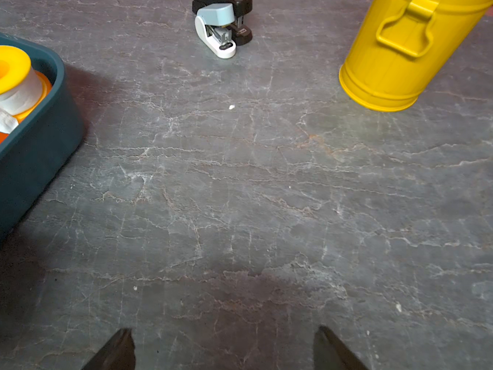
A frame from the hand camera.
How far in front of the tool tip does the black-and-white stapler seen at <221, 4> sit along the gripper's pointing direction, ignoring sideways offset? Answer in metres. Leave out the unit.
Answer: 0.301
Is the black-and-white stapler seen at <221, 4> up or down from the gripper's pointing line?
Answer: up
